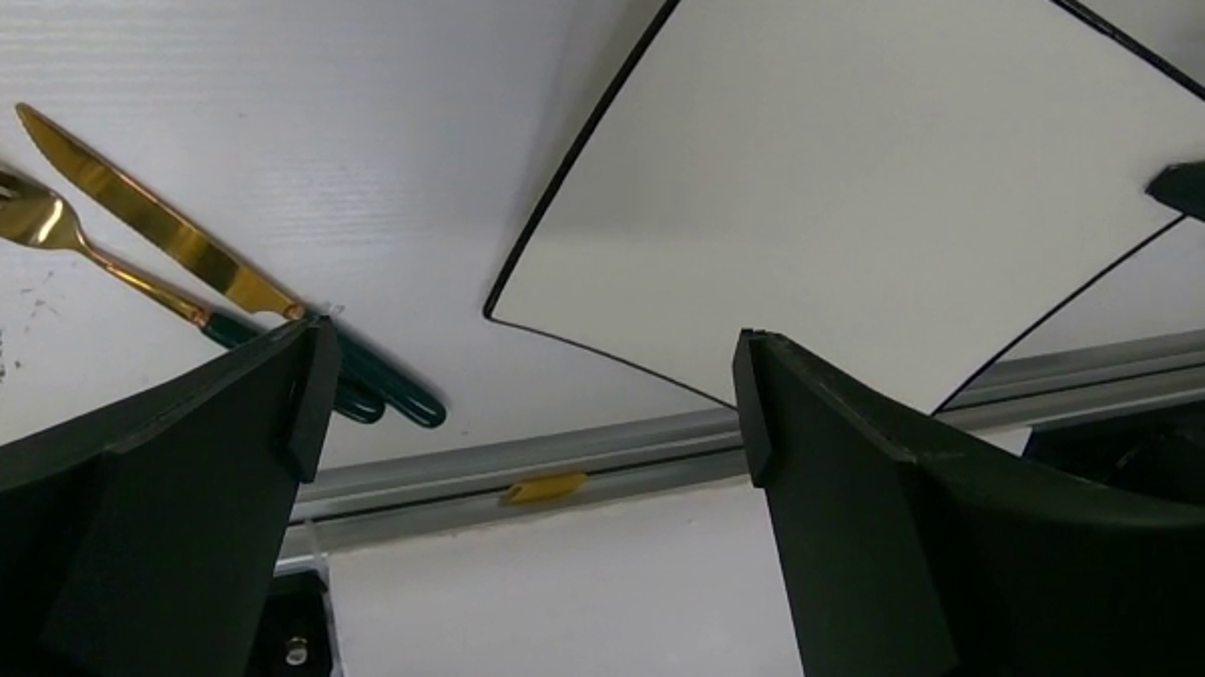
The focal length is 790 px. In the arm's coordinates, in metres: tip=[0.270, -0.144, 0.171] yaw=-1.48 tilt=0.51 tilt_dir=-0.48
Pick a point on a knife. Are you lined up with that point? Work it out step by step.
Knife: pixel (77, 161)
Where the gripper would land: (419, 112)
Error right in the picture ~ -0.116 m
Error up in the picture ~ -0.008 m
Picture right, in the arm's axes = (cos(yaw), sin(yaw)) = (cos(-1.48), sin(-1.48)) = (0.091, -0.996)
Picture up, in the arm's axes = (-sin(yaw), cos(yaw)) = (0.996, 0.091)
Move = error right * picture right + error up * picture up = -0.116 * (0.091, -0.996) + (-0.008) * (0.996, 0.091) = (-0.019, 0.115) m
Goal = tip + move = (0.270, -0.144) + (-0.019, 0.115) = (0.251, -0.029) m
Distance to move = sqrt((-0.019)**2 + 0.115**2) = 0.117 m
Lined up (within 0.02 m)? 0.117 >= 0.02, so no
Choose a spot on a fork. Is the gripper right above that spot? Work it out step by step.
Fork: pixel (15, 207)
Where the gripper would land: (419, 112)
Error right in the picture ~ -0.139 m
Error up in the picture ~ -0.022 m
Picture right, in the arm's axes = (cos(yaw), sin(yaw)) = (cos(-1.48), sin(-1.48)) = (0.091, -0.996)
Picture up, in the arm's axes = (-sin(yaw), cos(yaw)) = (0.996, 0.091)
Move = error right * picture right + error up * picture up = -0.139 * (0.091, -0.996) + (-0.022) * (0.996, 0.091) = (-0.035, 0.136) m
Goal = tip + move = (0.270, -0.144) + (-0.035, 0.136) = (0.235, -0.008) m
Distance to move = sqrt((-0.035)**2 + 0.136**2) = 0.140 m
Lined up (within 0.02 m)? 0.140 >= 0.02, so no
